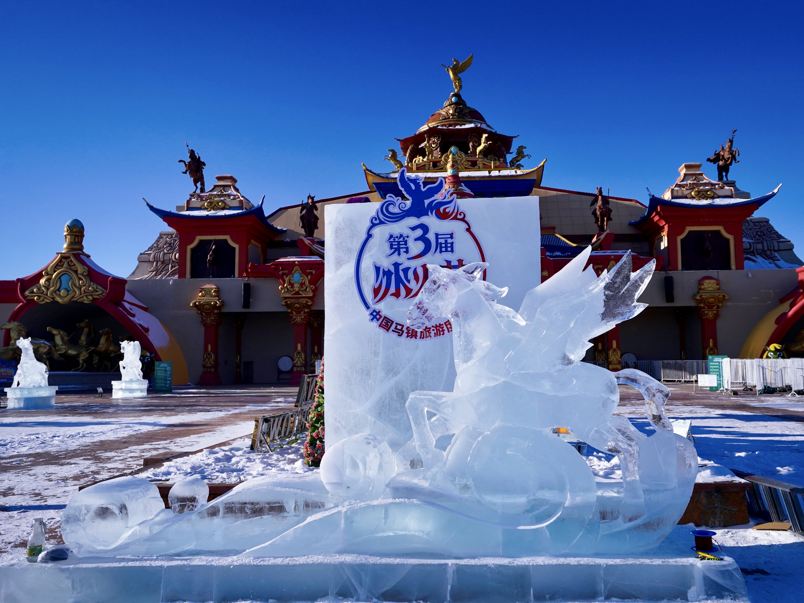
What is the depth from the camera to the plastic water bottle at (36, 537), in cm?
296.7
